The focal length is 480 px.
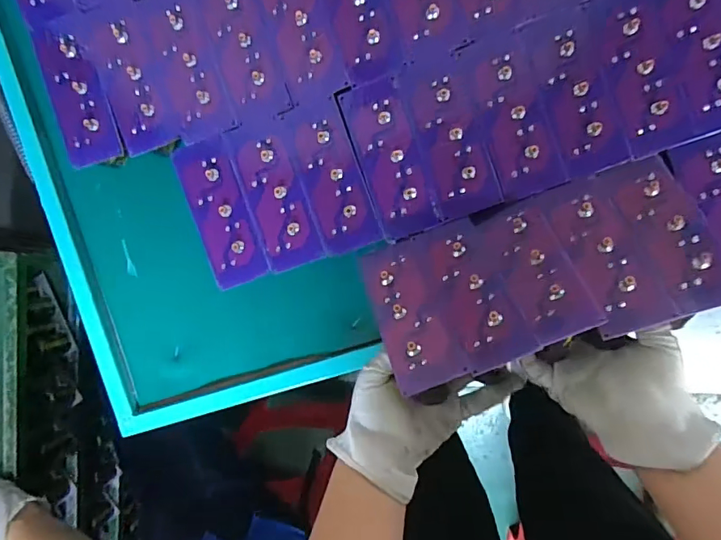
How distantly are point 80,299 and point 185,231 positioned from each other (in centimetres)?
13.3

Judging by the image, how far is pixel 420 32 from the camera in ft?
1.368

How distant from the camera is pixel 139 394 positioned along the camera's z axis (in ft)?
1.687

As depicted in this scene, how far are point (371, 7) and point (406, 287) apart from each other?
249 millimetres

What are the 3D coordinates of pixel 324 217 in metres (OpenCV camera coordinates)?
(-0.033, -0.048, 0.436)

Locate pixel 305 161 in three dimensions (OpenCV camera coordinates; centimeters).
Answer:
(-5.0, -9.9, 43.4)

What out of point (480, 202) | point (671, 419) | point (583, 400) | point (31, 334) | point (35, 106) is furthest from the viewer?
point (31, 334)

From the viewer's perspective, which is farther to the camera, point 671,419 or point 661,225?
point 661,225

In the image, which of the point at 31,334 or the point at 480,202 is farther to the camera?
the point at 31,334

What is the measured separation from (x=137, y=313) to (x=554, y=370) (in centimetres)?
42.0

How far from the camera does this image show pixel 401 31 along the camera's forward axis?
0.419 metres

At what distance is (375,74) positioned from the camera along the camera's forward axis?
42.4 cm

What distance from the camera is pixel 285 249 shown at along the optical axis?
17.43 inches

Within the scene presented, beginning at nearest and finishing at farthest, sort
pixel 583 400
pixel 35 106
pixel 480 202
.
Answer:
pixel 583 400
pixel 480 202
pixel 35 106

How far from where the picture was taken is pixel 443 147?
42.0 centimetres

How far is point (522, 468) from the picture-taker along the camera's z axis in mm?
903

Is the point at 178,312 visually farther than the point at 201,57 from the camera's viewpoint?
Yes

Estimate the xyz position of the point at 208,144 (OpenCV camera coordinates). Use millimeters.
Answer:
(-142, -117, 444)

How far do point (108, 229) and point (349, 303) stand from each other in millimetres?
270

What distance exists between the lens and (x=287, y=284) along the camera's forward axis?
0.528 m

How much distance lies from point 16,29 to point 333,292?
0.436 metres

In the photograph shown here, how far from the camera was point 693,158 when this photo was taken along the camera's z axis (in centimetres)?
39.6

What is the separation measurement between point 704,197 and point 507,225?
16.2 cm
